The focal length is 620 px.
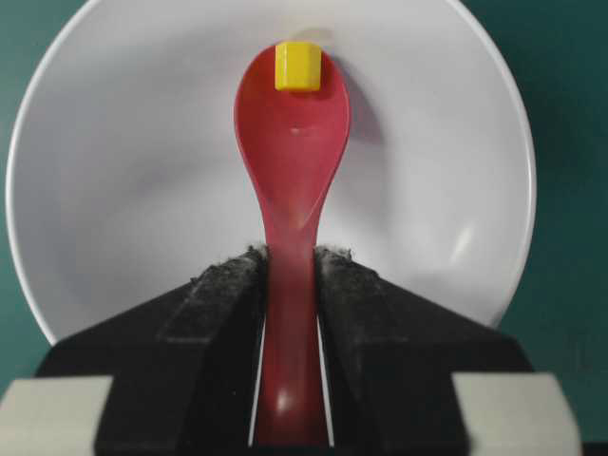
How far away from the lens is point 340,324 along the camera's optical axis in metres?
0.10

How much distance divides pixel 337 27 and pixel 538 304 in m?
0.13

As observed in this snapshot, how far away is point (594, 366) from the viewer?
22.9 cm

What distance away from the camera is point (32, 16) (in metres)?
0.25

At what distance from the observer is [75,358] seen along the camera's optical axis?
8.0 centimetres

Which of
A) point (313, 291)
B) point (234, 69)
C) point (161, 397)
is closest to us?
point (161, 397)

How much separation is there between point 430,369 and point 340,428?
0.125 feet

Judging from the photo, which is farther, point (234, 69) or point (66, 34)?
point (234, 69)

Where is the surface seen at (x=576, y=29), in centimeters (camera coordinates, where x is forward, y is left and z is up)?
(23.3, -10.4, 7.8)

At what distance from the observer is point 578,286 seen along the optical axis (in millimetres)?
230

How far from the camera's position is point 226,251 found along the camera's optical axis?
0.747ft

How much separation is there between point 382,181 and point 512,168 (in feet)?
0.17

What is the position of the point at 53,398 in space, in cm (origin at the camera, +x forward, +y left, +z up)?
(7.6, 3.0, -2.0)

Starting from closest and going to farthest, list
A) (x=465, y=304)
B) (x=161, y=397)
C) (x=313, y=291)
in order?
(x=161, y=397) < (x=313, y=291) < (x=465, y=304)

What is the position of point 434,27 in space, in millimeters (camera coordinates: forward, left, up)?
(178, -39, 61)

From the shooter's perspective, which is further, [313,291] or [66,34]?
[66,34]

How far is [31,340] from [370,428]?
0.21m

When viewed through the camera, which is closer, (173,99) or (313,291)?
(313,291)

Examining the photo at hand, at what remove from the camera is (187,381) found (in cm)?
7.8

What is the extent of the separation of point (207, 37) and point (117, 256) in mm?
79

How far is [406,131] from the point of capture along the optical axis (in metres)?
0.20

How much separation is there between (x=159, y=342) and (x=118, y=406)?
1.1 cm

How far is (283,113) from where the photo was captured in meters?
0.18
